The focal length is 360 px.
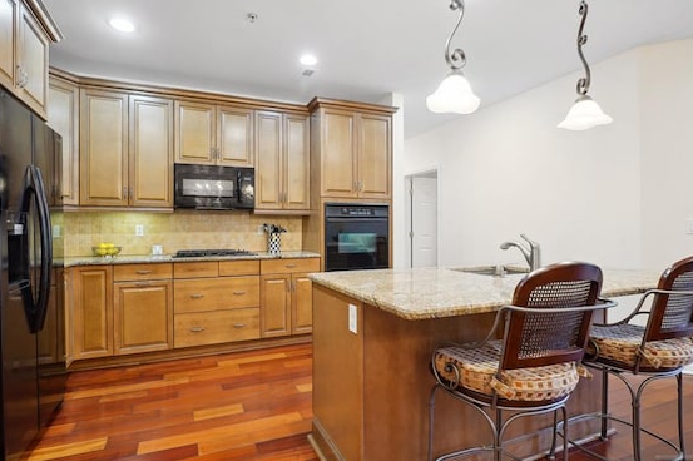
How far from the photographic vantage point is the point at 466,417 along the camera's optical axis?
5.74 feet

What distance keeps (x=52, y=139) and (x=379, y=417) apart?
2.42 m

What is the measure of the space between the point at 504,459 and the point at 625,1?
2.99 m

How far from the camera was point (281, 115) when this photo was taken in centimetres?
385

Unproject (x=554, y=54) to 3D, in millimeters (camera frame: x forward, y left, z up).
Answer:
(3245, -1819, 1545)

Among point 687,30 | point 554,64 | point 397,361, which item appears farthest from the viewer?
point 554,64

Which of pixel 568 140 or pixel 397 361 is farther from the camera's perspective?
pixel 568 140

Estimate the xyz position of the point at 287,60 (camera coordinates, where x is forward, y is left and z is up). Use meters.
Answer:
(3.24, 0.53, 1.52)

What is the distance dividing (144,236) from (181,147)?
0.97m

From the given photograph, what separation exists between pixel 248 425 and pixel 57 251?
5.31 ft

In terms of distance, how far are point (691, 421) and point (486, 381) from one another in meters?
1.99

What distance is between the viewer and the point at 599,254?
347cm

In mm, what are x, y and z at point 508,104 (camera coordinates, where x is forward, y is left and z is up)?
(4345, -1896, 1484)

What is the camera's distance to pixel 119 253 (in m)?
3.49

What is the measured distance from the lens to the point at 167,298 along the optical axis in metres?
3.15

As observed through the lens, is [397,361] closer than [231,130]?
Yes

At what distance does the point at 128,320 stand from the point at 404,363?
2.56 meters

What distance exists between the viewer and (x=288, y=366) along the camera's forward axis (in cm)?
309

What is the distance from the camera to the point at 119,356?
305 centimetres

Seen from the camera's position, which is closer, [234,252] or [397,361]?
[397,361]

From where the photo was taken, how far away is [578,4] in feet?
8.20

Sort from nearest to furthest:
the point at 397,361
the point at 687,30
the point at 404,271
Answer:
the point at 397,361 < the point at 404,271 < the point at 687,30

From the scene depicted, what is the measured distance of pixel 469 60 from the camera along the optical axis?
3.36 meters
